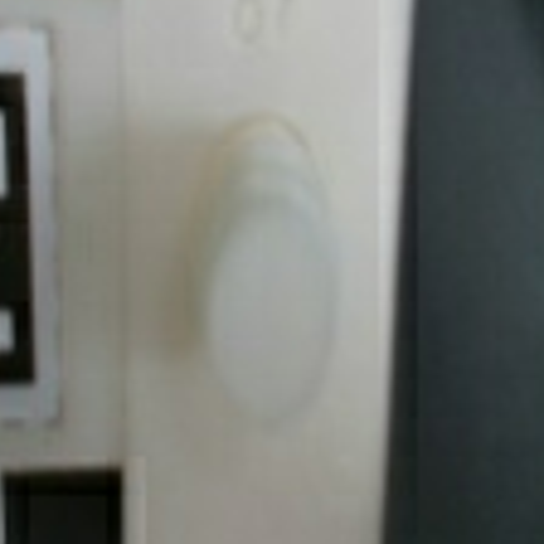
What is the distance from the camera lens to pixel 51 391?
8.6 cm

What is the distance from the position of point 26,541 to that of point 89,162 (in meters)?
0.13

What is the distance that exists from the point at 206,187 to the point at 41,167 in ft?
0.06

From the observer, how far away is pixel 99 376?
86mm

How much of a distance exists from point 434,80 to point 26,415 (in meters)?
0.12

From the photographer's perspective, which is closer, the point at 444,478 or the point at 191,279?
the point at 191,279

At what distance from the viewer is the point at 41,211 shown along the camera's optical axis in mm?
82

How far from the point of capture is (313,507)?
0.09 metres

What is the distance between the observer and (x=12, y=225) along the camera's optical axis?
0.08m

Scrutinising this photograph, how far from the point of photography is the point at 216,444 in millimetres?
87

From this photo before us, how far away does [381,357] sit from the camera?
0.286 ft

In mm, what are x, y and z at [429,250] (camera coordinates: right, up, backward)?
(39, 3, -194)

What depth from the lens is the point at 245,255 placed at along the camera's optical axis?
71 millimetres

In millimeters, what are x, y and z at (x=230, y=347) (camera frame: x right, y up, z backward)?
(-4, -4, -72)

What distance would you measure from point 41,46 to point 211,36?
1.8cm

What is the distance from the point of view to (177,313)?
0.276ft

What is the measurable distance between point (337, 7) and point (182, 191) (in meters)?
0.02

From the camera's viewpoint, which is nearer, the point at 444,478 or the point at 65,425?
the point at 65,425

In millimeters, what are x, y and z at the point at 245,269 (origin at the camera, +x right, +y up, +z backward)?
(-2, 0, -71)

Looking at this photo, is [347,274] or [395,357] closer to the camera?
[347,274]

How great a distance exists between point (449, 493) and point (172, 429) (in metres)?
0.14
